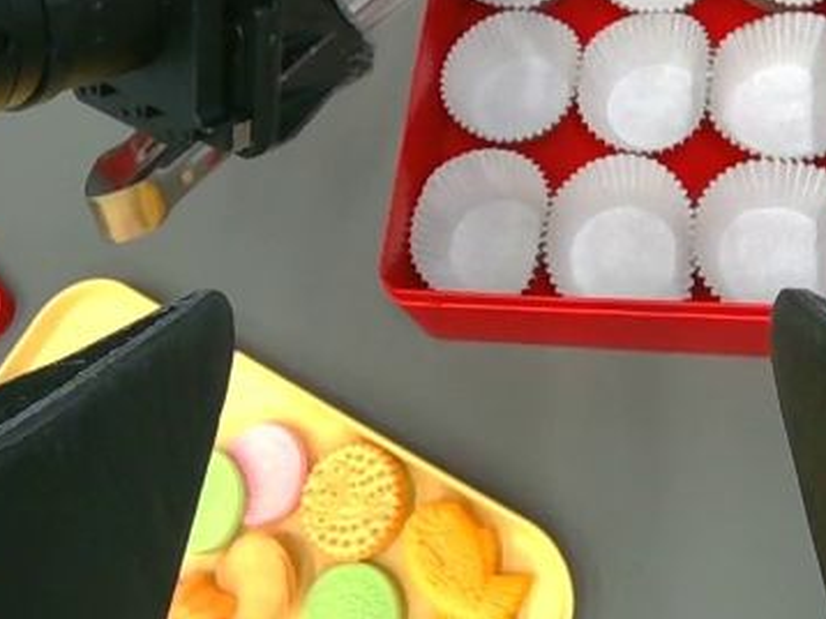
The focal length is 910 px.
Question: Suppose the orange cookie at pixel (354, 500) was the goal and the gripper had been traveling to the right as the camera sees it. Has it overshot or stopped short?
a. overshot b. stopped short
Answer: a

Question: After a quarter turn clockwise of the image, which of the green cookie at pixel (354, 603) or the orange cookie at pixel (354, 500) lies closer to the left edge?
a. the orange cookie b. the green cookie
Answer: b

Question: Coming at the orange cookie at pixel (354, 500) from the side nearest the gripper: is that from the right or left in the image?
a. right b. left
Answer: a

Question: For a loop over y counting down from height-1 in top-left-origin pixel coordinates, which is reached first, the orange cookie at pixel (354, 500) or the green cookie at pixel (354, 603)?
a. the green cookie b. the orange cookie
Answer: a

